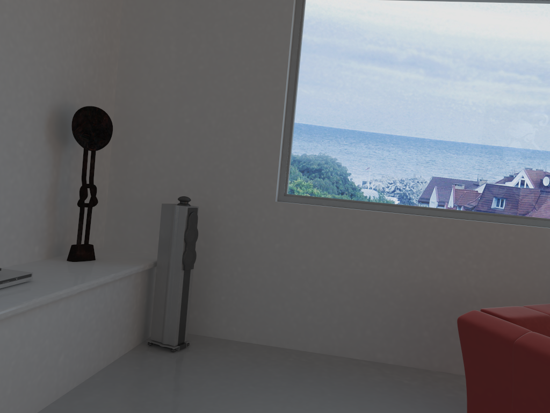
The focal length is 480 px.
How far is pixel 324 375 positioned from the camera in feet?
11.3

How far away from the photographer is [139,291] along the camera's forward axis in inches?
143

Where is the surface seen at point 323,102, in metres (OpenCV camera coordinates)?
(0.41, -0.86, 3.97)

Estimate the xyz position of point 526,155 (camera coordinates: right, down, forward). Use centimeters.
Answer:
(196, -40, 371)

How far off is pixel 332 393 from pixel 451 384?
0.98 meters

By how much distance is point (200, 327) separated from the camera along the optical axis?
4.07 m

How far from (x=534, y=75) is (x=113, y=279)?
3.46m

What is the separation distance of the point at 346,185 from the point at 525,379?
204 centimetres

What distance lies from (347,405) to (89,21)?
3.35m

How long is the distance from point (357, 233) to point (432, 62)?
1488 mm

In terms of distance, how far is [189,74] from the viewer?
404 cm

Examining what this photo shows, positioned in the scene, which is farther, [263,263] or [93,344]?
[263,263]

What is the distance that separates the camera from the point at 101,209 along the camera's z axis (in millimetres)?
4123

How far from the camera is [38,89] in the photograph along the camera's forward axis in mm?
3188

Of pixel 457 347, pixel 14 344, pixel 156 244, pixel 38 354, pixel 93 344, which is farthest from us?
pixel 156 244

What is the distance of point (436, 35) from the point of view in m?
3.80

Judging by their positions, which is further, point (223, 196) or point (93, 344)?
point (223, 196)

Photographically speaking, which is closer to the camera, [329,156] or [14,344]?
[14,344]

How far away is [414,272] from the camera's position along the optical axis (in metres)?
3.75

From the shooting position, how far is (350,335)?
152 inches

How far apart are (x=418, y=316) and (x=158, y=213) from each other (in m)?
2.31

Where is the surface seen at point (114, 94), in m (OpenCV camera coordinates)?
(-1.40, -0.98, 4.15)

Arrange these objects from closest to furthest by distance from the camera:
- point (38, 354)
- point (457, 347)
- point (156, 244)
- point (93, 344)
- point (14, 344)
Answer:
point (14, 344) < point (38, 354) < point (93, 344) < point (457, 347) < point (156, 244)
